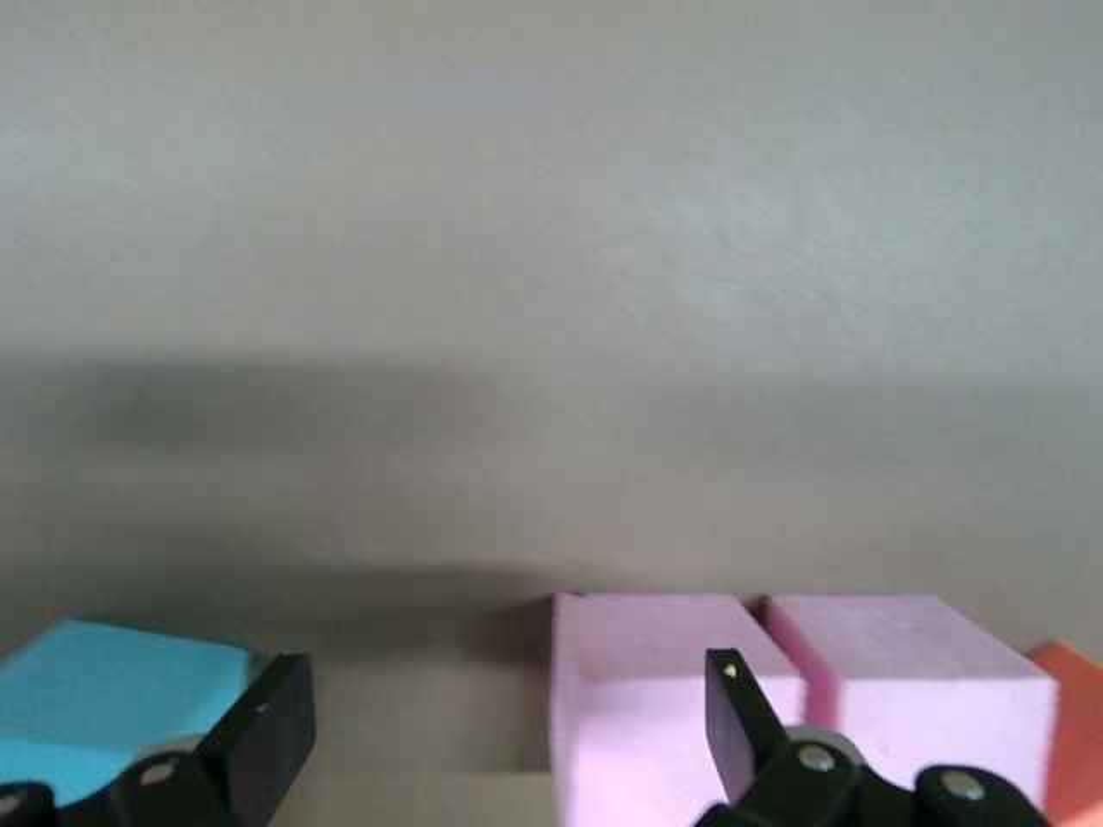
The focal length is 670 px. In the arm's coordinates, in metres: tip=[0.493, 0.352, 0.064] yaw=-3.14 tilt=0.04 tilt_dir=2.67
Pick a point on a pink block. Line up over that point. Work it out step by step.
Pink block: at (629, 745)
Where the gripper would land: (515, 562)
Offset right in the image ≈ 0.032 m
Offset up in the image ≈ -0.034 m
Image right, in the arm's axes = (cos(yaw), sin(yaw)) = (cos(-3.14), sin(-3.14)) = (-1.000, -0.002)
Image up, in the arm's axes = (-sin(yaw), cos(yaw)) = (0.002, -1.000)
Move = offset right · image right + offset up · image up = 0.032 · (-1.000, -0.002) + (-0.034) · (0.002, -1.000) = (-0.032, 0.034) m
Goal = tip + move = (0.493, 0.352) + (-0.032, 0.034) = (0.461, 0.386) m
Length of the move = √((-0.032)² + 0.034²) = 0.047 m
Lined up already (within 0.02 m)? 0.047 ≥ 0.02, so no
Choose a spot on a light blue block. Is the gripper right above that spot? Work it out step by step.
Light blue block: at (93, 693)
Where the gripper would land: (515, 562)
Offset right in the image ≈ -0.120 m
Offset up in the image ≈ -0.021 m
Image right, in the arm's axes = (cos(yaw), sin(yaw)) = (cos(-3.14), sin(-3.14)) = (-1.000, -0.002)
Image up, in the arm's axes = (-sin(yaw), cos(yaw)) = (0.002, -1.000)
Move = offset right · image right + offset up · image up = -0.120 · (-1.000, -0.002) + (-0.021) · (0.002, -1.000) = (0.120, 0.021) m
Goal = tip + move = (0.493, 0.352) + (0.120, 0.021) = (0.613, 0.373) m
Length of the move = √(0.120² + 0.021²) = 0.122 m
Lined up (within 0.02 m)? 0.122 ≥ 0.02, so no
